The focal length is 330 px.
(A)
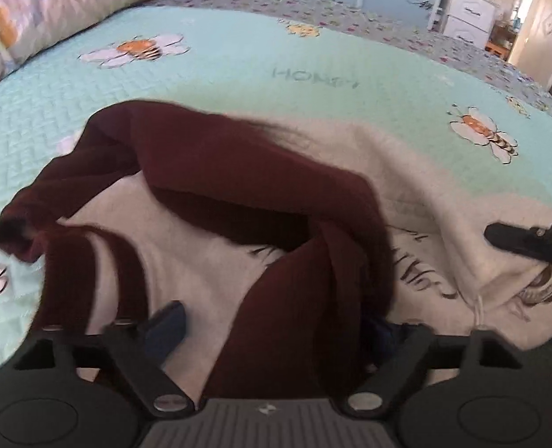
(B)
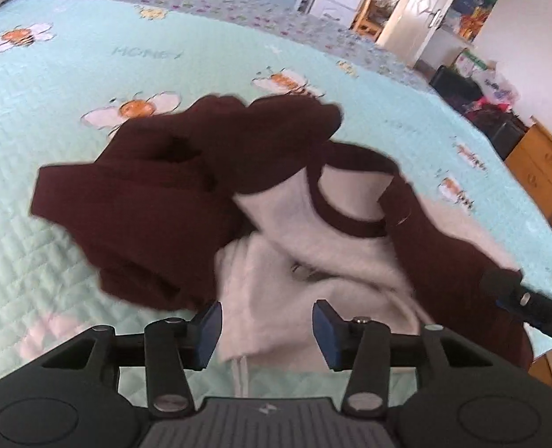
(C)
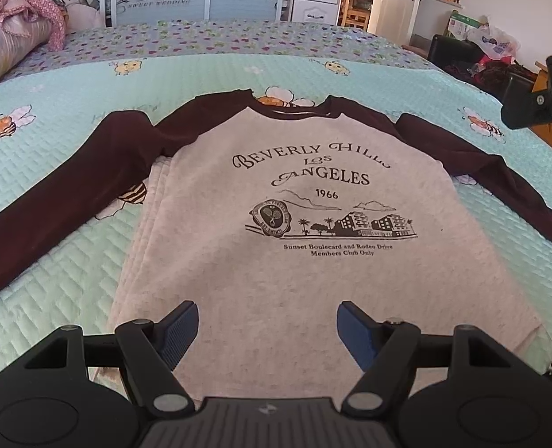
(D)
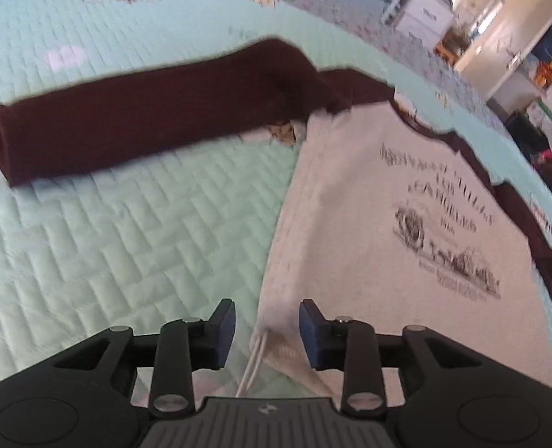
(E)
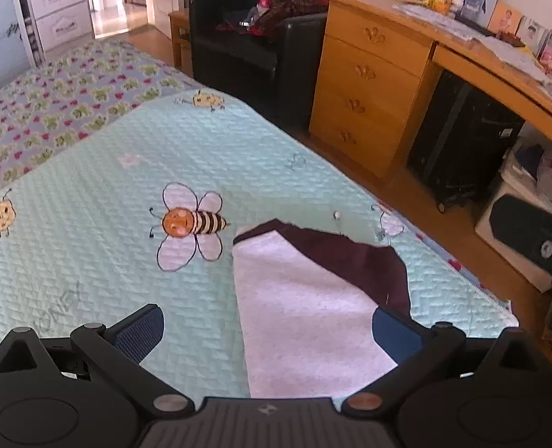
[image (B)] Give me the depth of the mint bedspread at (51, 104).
Approx. 0.33 m.

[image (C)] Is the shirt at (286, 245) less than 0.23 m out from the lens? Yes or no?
No.

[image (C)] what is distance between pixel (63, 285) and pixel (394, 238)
Approx. 0.35 m.

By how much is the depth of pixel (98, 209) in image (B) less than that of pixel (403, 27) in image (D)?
1.83 m.

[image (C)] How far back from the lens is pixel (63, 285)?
Approx. 0.26 m.

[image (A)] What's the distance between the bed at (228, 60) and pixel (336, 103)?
Approx. 0.18 m.

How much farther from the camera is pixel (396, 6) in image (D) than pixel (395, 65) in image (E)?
1.04 m.

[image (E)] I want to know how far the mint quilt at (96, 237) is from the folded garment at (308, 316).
Approx. 0.36 m.

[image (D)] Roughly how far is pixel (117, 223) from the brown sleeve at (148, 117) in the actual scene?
Approx. 0.11 m.

